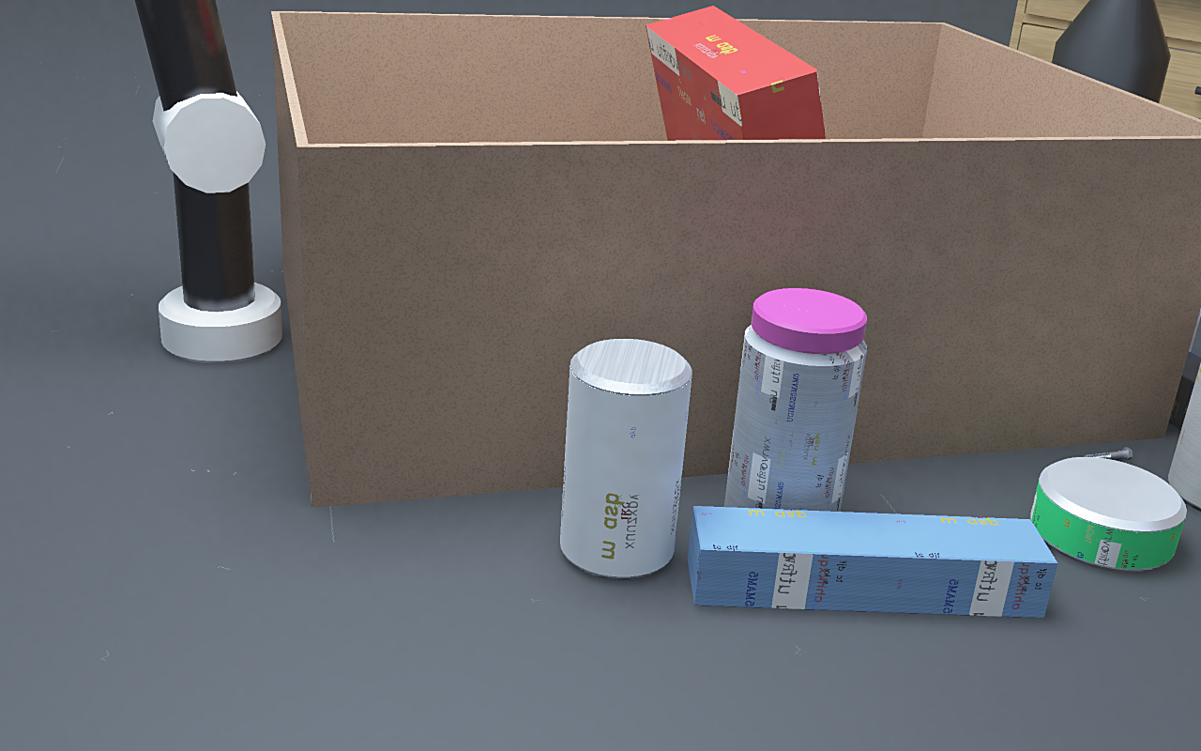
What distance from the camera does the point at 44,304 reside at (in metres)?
1.009

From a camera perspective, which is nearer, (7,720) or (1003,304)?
(7,720)

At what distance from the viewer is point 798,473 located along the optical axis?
0.722 metres

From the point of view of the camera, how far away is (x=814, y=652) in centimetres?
66.3

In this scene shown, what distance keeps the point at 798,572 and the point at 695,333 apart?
16.8 cm

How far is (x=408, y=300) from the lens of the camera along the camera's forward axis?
0.720 meters

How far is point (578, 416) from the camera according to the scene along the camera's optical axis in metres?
0.680

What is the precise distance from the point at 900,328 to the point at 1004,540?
0.550 feet

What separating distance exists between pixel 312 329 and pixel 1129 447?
57.2 cm

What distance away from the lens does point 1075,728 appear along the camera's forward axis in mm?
622

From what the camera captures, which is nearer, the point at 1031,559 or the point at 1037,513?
the point at 1031,559

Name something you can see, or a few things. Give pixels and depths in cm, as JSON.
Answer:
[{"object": "jar", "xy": [797, 402], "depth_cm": 70.3}, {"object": "can", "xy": [624, 457], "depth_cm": 67.4}]

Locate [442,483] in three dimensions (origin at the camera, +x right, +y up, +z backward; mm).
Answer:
(-97, -66, -777)

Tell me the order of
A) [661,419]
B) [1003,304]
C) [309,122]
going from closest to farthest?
1. [661,419]
2. [1003,304]
3. [309,122]

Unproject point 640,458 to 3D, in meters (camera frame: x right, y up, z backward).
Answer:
(0.021, -0.044, -0.675)

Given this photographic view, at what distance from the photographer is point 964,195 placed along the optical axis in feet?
2.578

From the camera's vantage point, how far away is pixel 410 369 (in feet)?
2.424

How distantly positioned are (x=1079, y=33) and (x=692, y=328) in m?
0.463
